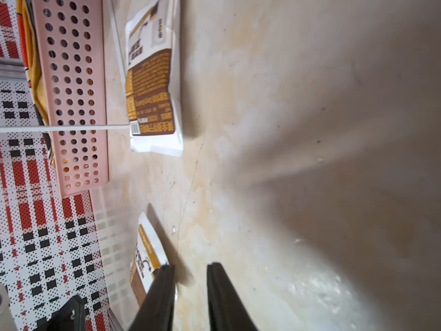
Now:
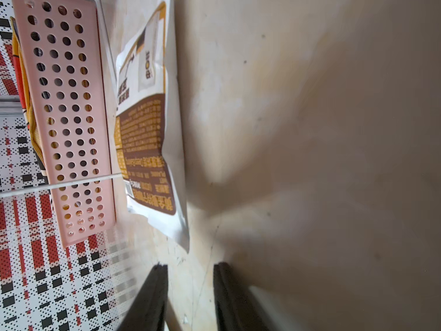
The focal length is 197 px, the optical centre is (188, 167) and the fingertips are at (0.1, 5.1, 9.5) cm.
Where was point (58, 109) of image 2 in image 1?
[61, 56]
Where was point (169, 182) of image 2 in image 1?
[171, 110]
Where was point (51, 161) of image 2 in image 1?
[53, 106]
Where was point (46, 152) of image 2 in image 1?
[48, 97]
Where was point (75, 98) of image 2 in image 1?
[77, 48]
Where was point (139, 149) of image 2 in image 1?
[149, 90]
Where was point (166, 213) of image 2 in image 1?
[167, 134]
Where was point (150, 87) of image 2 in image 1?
[162, 44]
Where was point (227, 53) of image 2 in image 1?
[214, 24]
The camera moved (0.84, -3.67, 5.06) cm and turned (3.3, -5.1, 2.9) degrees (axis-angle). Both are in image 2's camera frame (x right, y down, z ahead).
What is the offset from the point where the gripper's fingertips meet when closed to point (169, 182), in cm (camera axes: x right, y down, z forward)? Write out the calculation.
In image 1: (171, 110)
Lens distortion: small, but non-square pixels can throw off triangulation
Estimated depth ≈ 9.4 cm
Right of the camera = (x - centre x) * depth / focal length = (169 - 188) * 9.4 / 197 = -0.9 cm
Down from the camera = (y - centre y) * depth / focal length = (182 - 167) * 9.4 / 197 = 0.7 cm
From the fingertips = (right, down, depth) - fingertips = (-0.9, 0.7, 9.4) - (0.1, 5.1, 9.5) = (-1.0, -4.4, -0.1) cm
Between the fingers? no
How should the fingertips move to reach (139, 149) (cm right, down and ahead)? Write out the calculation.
In image 1: (149, 90)
Lens distortion: small, but non-square pixels can throw off triangulation
Estimated depth ≈ 11.2 cm
Right of the camera = (x - centre x) * depth / focal length = (139 - 188) * 11.2 / 197 = -2.8 cm
Down from the camera = (y - centre y) * depth / focal length = (149 - 167) * 11.2 / 197 = -1.0 cm
From the fingertips = (right, down, depth) - fingertips = (-2.8, -1.0, 11.2) - (0.1, 5.1, 9.5) = (-2.9, -6.1, 1.7) cm
Between the fingers? no
